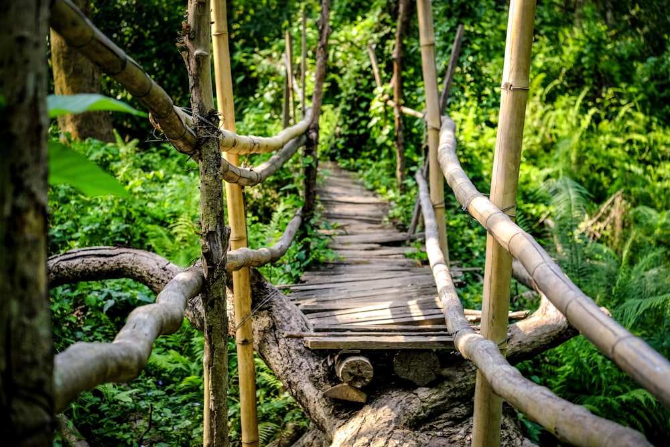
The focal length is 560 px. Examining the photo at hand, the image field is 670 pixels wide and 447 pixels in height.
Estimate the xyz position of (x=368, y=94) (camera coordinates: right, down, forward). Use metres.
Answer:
(0.45, -1.77, 7.69)

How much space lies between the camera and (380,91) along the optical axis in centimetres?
633

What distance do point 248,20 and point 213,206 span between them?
848 centimetres

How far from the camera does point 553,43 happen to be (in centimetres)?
906

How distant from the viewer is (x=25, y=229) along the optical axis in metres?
0.85

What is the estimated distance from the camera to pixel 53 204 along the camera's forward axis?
4.85 m

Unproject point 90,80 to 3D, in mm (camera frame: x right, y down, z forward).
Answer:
(-2846, -1666, 6535)

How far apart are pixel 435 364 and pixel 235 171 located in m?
1.40

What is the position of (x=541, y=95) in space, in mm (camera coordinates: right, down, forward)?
(3183, -1977, 8688)

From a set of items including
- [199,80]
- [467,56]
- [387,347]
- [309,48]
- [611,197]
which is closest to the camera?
[199,80]

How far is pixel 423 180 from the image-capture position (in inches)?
181

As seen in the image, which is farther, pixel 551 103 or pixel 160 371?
pixel 551 103

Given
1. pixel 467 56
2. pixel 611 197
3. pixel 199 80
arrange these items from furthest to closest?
pixel 611 197, pixel 467 56, pixel 199 80

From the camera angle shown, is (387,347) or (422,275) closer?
(387,347)

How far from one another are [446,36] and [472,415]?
4130 mm

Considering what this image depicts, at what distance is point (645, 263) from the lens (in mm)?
5363

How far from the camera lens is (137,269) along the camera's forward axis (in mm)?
3400

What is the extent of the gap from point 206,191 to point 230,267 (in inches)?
19.5

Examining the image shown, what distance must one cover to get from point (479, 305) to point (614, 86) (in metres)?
6.55

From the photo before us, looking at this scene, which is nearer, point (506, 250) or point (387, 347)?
point (506, 250)

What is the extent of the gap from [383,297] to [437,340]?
898mm

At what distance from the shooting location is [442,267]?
10.6ft

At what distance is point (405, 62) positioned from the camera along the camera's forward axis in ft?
21.7
